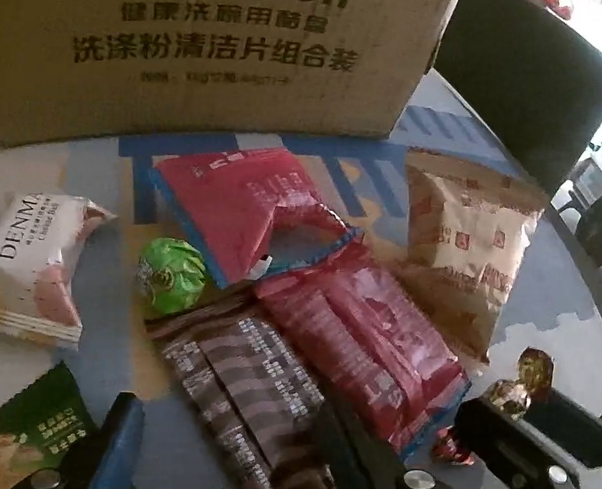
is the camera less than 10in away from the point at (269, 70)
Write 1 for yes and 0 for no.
1
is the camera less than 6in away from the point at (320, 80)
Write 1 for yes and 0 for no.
0
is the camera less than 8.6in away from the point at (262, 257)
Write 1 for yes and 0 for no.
1
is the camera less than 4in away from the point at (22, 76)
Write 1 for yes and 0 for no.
0
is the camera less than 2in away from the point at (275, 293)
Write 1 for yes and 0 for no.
0
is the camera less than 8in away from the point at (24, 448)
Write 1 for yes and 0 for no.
1
